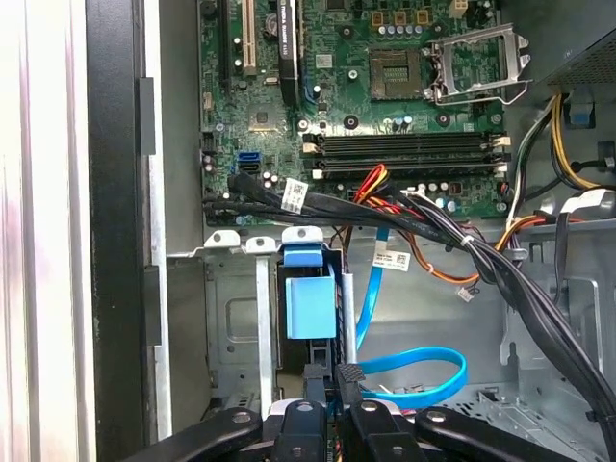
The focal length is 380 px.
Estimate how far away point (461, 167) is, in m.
0.28
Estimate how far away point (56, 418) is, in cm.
31.6
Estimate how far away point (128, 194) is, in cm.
14.7
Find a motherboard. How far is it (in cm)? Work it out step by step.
Pixel: (318, 95)
Endpoints: (201, 109), (501, 109)
Span in pixels = 501 - 201 = 300 px
Actual span: about 24.2 cm
Depth = focal length * actual span / span in pixels = 380 * 24.2 / 300 = 30.7 cm
